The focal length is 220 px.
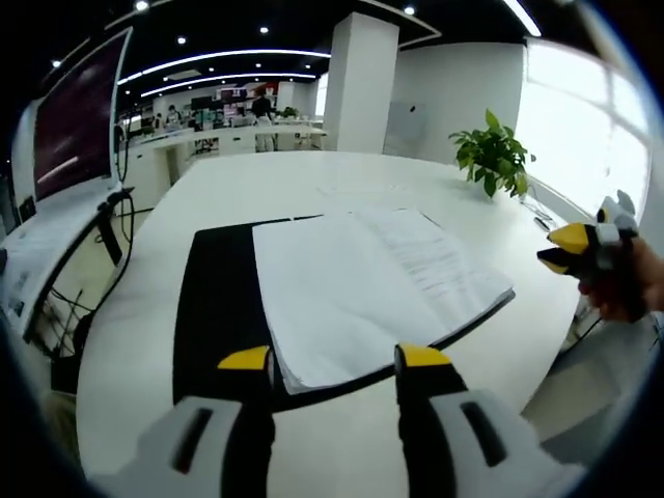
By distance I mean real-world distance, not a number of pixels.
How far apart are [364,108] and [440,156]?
1.237 m

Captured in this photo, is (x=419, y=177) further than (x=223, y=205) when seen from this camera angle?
Yes

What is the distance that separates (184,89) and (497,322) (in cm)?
790.2

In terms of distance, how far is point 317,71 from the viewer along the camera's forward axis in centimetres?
515.9

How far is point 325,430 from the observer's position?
134 millimetres

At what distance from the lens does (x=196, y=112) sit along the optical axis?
12.481ft

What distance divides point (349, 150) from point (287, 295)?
290.2cm

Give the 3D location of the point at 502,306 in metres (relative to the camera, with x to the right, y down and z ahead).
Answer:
(0.266, 0.091, 0.260)

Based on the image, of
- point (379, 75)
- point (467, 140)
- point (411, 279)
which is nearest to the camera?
point (411, 279)

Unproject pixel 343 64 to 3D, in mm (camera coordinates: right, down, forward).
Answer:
(124, -2383, 2081)

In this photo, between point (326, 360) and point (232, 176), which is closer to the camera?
point (326, 360)

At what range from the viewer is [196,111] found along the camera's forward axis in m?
3.786

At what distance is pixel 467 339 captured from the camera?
214mm

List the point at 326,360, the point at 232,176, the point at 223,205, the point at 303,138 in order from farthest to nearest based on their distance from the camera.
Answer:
the point at 303,138, the point at 232,176, the point at 223,205, the point at 326,360

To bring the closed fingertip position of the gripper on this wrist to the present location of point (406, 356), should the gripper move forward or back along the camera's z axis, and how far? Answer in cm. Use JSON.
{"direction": "back", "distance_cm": 2.3}

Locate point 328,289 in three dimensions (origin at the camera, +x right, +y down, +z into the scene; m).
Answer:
(-0.007, 0.051, 0.265)

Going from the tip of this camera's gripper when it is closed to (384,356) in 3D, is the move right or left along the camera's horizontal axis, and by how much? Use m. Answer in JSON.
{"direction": "right", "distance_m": 0.046}

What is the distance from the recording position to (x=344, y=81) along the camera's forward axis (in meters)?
2.161

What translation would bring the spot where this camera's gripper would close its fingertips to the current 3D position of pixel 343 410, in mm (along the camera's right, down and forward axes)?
(5, 81, 35)

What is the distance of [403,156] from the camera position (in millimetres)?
3296

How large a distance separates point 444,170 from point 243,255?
1.222 meters

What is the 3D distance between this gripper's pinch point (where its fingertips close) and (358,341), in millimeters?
100

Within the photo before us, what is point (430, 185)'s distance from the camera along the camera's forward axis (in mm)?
746

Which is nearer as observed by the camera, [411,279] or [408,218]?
[411,279]

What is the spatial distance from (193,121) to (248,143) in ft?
13.103

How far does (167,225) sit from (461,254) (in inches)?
22.85

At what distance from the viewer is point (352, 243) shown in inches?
13.64
